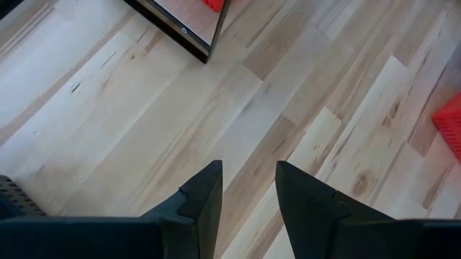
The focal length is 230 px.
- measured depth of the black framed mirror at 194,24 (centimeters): 25.5
